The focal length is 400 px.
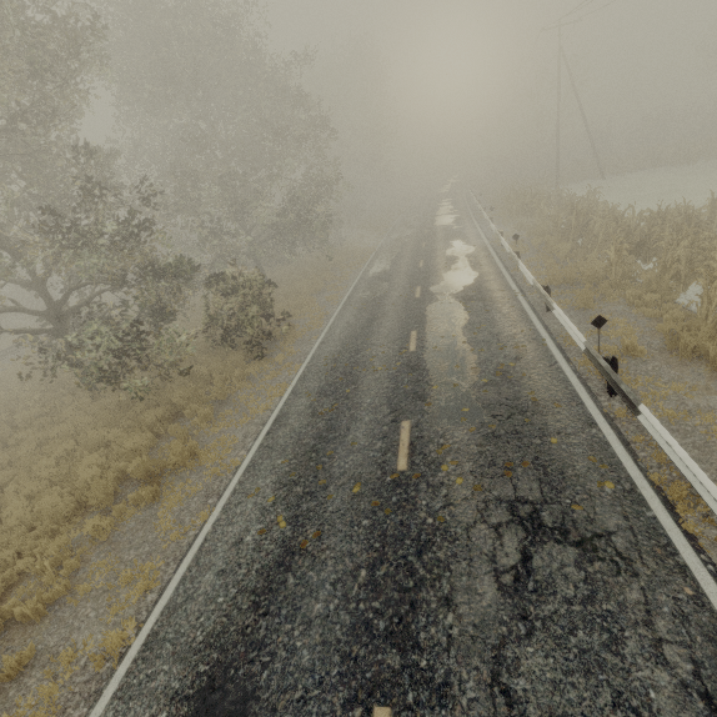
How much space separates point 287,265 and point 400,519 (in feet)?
90.4

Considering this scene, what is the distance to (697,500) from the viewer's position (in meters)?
5.60

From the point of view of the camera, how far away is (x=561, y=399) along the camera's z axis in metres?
8.21

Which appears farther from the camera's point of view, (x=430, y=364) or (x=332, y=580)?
(x=430, y=364)

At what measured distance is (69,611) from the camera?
6659 mm

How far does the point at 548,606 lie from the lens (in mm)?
4695

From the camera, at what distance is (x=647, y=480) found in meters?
6.04

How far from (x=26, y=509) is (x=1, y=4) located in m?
11.7

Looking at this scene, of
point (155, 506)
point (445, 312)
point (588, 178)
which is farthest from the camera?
point (588, 178)

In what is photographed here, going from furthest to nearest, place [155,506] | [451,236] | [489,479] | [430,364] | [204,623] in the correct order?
[451,236] > [430,364] > [155,506] > [489,479] > [204,623]

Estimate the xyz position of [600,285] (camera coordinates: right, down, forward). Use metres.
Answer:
(7.72, -2.34, 12.77)

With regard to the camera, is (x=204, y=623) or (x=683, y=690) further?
(x=204, y=623)

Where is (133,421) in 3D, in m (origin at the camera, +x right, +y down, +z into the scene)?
(-6.74, 1.88, 11.94)

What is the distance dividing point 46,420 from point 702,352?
19315mm

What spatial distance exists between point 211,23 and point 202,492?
2316 cm

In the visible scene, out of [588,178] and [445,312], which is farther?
[588,178]

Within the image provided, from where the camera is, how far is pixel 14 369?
2203cm

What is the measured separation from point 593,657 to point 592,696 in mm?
366

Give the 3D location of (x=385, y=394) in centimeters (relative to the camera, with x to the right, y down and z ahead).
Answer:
(67, 88, 993)

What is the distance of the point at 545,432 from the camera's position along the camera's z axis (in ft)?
24.2

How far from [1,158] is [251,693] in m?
18.1
